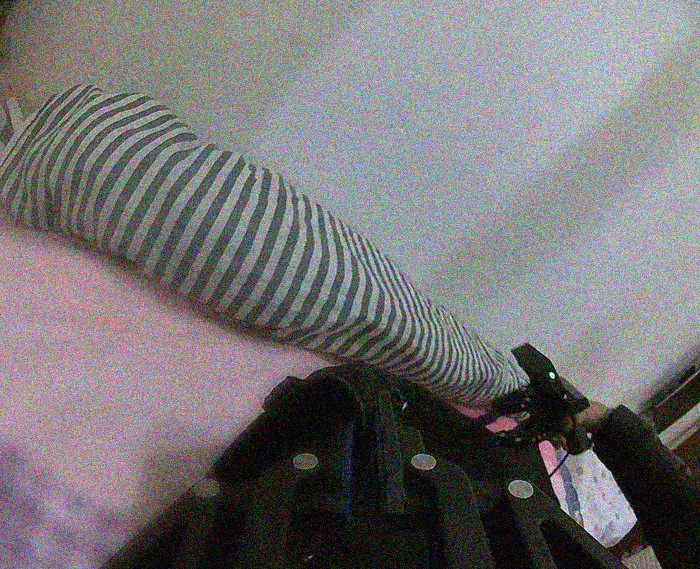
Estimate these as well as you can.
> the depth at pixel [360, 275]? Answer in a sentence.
That's 30.9 cm.
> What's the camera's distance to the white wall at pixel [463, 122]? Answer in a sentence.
Its depth is about 36.0 cm.
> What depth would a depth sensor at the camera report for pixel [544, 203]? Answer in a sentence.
It's about 42.8 cm away.
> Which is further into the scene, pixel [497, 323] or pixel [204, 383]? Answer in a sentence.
It would be pixel [497, 323].
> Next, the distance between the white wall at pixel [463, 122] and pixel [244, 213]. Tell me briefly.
Best guess: 30.2 cm.
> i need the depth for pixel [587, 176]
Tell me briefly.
Roughly 39.5 cm from the viewpoint.
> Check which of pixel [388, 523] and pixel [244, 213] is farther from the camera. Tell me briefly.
Probably pixel [244, 213].
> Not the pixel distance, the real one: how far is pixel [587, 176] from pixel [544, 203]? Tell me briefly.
Roughly 10.2 cm.
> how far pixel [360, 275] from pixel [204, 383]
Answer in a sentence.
I'd say 17.5 cm.
